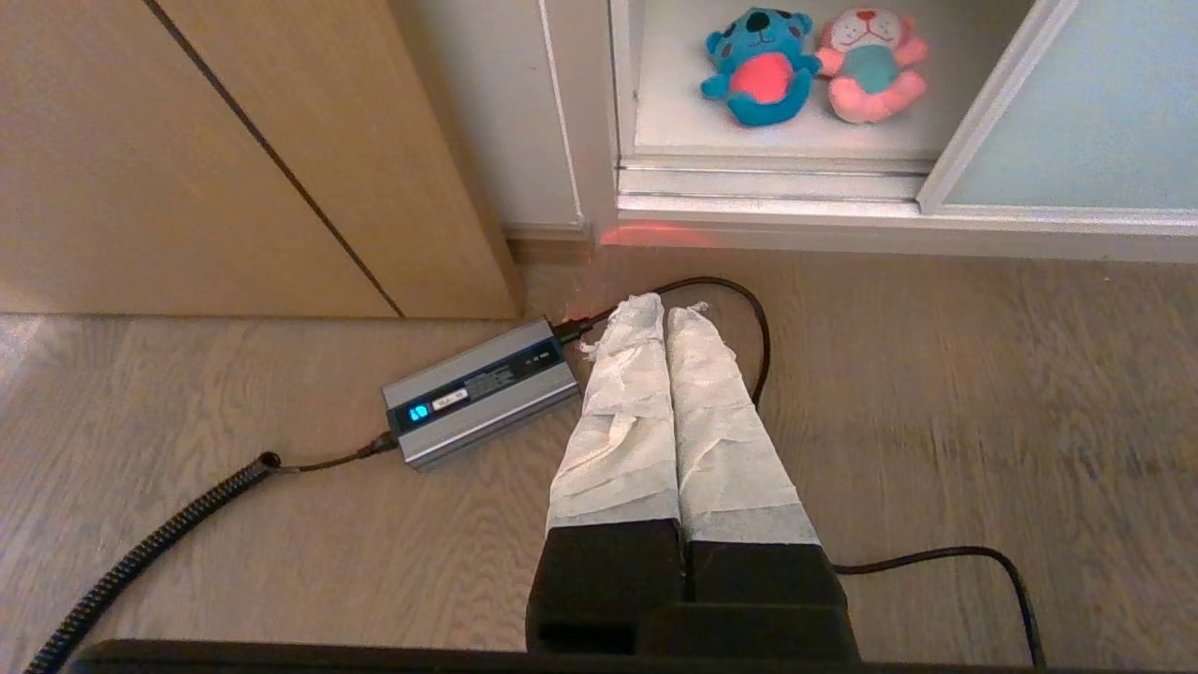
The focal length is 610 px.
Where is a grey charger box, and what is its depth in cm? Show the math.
Position in the image: (476, 392)
Opposite edges: (391, 432), (563, 355)
Size in pixels = sqrt((563 - 391)^2 + (432 - 355)^2) = 188 px
Real size: about 22.7 cm
Depth = focal length * real size / size in pixels = 610 * 22.7 / 188 = 73.7 cm
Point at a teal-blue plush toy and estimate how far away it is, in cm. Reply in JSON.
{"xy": [759, 65], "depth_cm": 79.5}
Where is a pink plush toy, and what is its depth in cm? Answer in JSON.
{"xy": [870, 65], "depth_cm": 78.9}
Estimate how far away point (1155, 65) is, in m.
0.575
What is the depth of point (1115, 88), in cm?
60.0
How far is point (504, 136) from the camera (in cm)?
67.7
